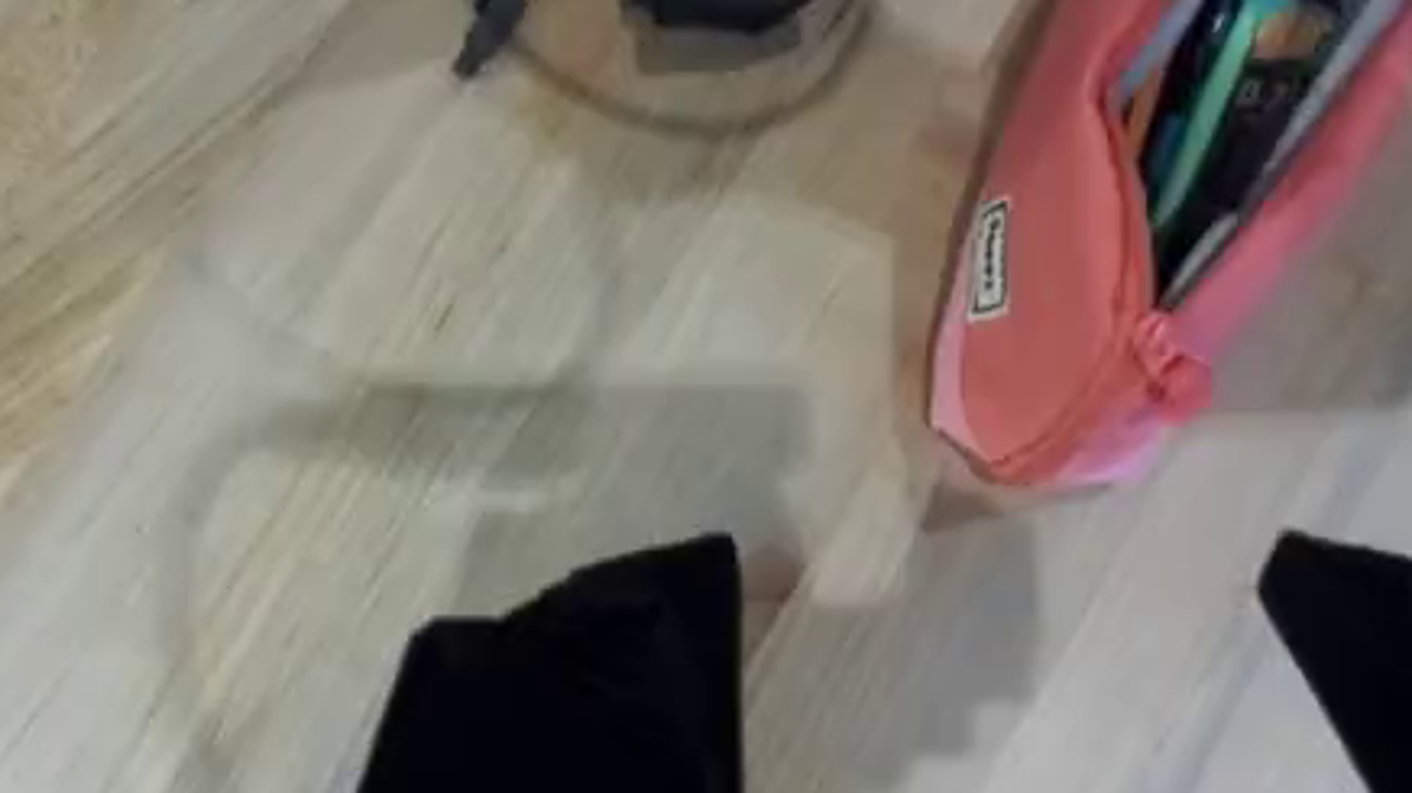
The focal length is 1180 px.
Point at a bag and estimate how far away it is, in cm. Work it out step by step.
Location: (1086, 331)
Edges: (1018, 93), (1322, 223)
Span in pixels = sqrt((1322 - 1018)^2 + (223 - 93)^2) = 331 px
True span: about 9.6 cm
Depth = focal length * true span / span in pixels = 1180 * 9.6 / 331 = 34.2 cm
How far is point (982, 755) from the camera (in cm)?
40.4
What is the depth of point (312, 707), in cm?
37.7
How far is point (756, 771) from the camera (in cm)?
39.4
